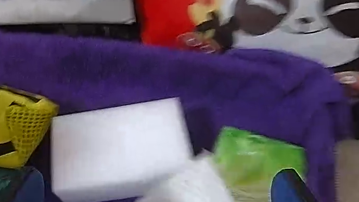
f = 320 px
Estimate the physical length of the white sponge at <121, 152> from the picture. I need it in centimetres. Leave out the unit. 8.1
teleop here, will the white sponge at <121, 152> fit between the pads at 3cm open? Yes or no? no
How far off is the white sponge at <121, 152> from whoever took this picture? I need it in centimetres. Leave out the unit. 17.5
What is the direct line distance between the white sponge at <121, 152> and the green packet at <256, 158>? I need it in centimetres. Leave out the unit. 7.6
